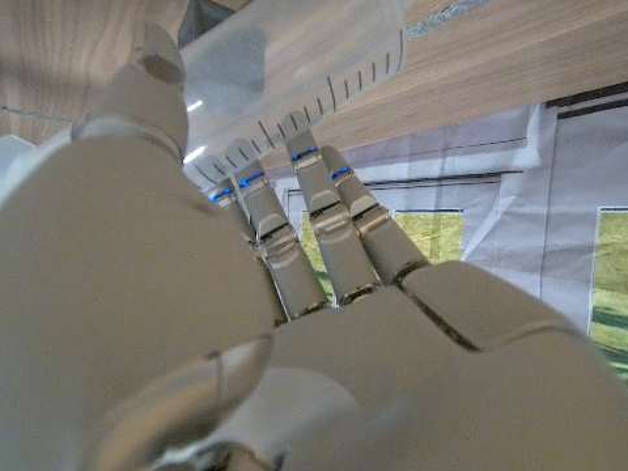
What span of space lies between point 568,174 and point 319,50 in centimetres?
41.3

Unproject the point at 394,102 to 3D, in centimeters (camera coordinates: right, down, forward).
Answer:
(10.5, -15.9, 39.0)

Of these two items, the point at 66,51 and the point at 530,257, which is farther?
the point at 530,257

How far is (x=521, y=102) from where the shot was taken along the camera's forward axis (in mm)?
396

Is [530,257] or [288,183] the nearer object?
[530,257]

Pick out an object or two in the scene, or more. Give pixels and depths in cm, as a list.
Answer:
- syringe (293, 66): 11.6 cm

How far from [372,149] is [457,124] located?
0.16 metres

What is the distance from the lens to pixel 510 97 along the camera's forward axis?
383 millimetres

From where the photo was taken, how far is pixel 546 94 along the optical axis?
377 millimetres

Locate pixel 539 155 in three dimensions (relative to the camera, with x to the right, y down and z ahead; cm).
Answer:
(30.0, -9.8, 40.2)

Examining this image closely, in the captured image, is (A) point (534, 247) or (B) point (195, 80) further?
(A) point (534, 247)

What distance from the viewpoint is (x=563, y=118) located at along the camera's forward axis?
1.274ft

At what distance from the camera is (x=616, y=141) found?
0.35m

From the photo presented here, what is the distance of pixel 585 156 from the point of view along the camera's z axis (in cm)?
37.0

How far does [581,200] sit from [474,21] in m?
0.26

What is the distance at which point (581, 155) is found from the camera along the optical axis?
37.3cm

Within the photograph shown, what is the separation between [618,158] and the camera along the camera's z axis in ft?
1.15

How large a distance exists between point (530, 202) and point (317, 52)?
410 millimetres
